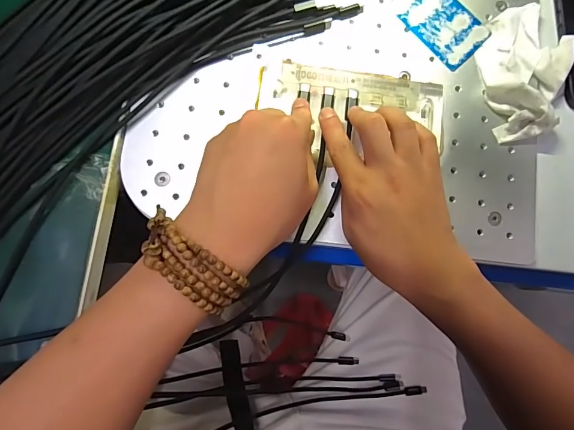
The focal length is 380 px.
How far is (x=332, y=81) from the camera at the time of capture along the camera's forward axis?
1.011ft

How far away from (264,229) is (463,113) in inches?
8.44

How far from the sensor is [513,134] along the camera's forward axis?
12.17 inches

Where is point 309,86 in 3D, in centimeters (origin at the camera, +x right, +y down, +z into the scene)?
(2.0, -10.6, 30.8)

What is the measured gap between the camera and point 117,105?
0.317 m

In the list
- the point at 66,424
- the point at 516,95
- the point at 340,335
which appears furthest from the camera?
the point at 340,335

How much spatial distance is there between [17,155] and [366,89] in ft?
0.884

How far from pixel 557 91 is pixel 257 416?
457 millimetres

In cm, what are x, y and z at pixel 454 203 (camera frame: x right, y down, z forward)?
(14.1, -1.0, 30.7)

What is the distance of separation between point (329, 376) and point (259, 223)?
0.330m

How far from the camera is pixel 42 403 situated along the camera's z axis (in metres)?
0.202

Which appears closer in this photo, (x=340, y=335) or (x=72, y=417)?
(x=72, y=417)

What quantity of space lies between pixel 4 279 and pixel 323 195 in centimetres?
24.4

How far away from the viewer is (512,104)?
0.309 m

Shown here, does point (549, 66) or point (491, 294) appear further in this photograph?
point (549, 66)

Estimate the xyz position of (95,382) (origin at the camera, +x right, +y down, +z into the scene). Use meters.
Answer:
(-0.094, 0.083, 0.203)

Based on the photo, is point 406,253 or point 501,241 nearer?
point 406,253

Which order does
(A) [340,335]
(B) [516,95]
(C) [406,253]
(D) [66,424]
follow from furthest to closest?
(A) [340,335] → (B) [516,95] → (C) [406,253] → (D) [66,424]

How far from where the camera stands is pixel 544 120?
0.295 metres

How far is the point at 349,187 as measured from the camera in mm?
264

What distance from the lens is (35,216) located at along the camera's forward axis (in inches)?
12.05

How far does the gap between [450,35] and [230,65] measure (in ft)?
0.643

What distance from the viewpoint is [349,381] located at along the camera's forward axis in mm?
467
